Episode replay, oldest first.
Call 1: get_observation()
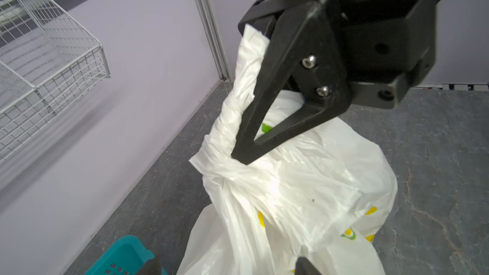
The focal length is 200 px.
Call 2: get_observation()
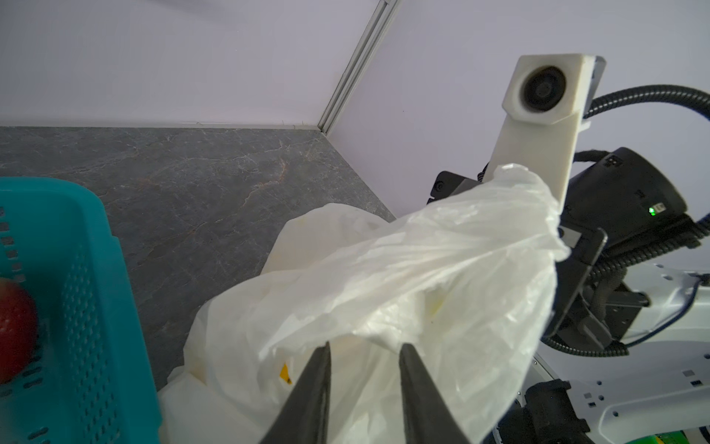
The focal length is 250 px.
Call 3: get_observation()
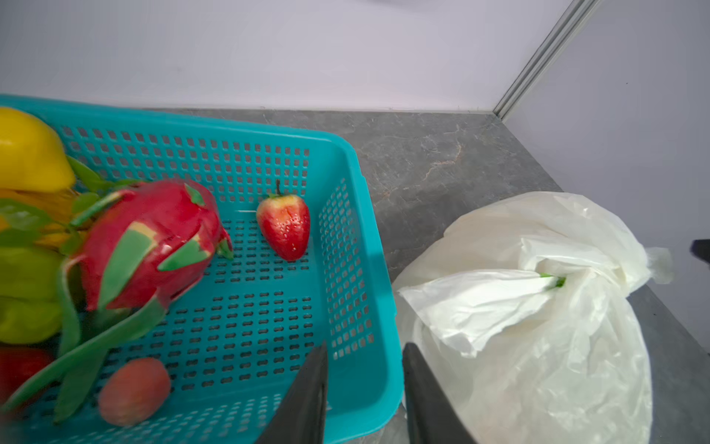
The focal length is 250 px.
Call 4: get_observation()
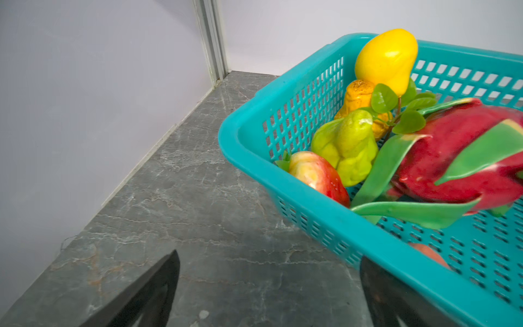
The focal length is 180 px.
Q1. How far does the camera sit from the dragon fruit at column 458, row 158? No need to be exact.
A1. Roughly 13 cm

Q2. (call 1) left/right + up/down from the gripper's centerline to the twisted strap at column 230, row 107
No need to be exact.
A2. Right: 1 cm / up: 6 cm

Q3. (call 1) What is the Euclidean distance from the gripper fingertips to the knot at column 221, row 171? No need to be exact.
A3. Roughly 5 cm

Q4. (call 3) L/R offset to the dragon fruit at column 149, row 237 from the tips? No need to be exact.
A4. Left: 16 cm

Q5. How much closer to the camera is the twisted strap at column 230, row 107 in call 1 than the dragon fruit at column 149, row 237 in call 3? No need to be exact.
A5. 8 cm

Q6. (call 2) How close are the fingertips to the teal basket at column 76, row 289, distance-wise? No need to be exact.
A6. Roughly 26 cm

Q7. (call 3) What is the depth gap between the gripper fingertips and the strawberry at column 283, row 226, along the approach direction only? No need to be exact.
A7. Roughly 19 cm

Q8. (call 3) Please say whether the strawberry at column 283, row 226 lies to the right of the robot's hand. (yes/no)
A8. No

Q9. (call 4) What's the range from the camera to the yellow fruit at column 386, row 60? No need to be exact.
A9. Roughly 17 cm

